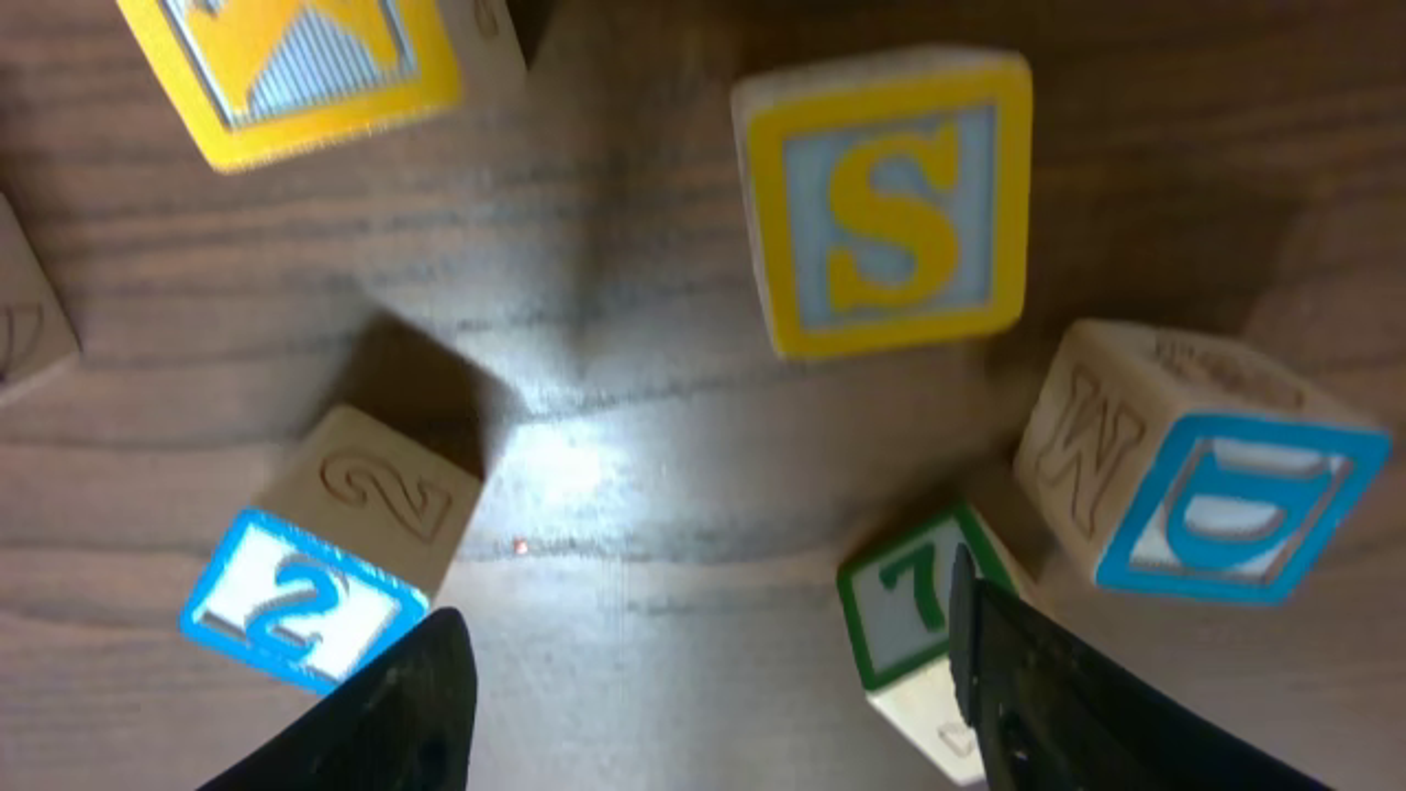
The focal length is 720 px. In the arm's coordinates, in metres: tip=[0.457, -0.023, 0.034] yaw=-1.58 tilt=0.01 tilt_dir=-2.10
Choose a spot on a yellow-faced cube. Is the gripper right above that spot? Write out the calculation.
Yellow-faced cube: at (291, 75)
Going straight down, the gripper lands at: (694, 484)
Gap right in the picture: about -0.042 m
Gap up in the picture: about 0.071 m
Picture right, in the arm's axes = (cos(yaw), sin(yaw)) = (cos(-1.58), sin(-1.58)) = (-0.009, -1.000)
Picture up, in the arm's axes = (-sin(yaw), cos(yaw)) = (1.000, -0.009)
Move = gap right * picture right + gap up * picture up = -0.042 * (-0.009, -1.000) + 0.071 * (1.000, -0.009) = (0.071, 0.041) m
Target = tip + move = (0.457, -0.023) + (0.071, 0.041) = (0.528, 0.018) m
Distance to move = sqrt(0.071^2 + 0.041^2) = 0.082 m
Lined up (within 0.02 m)? 0.082 >= 0.02, so no
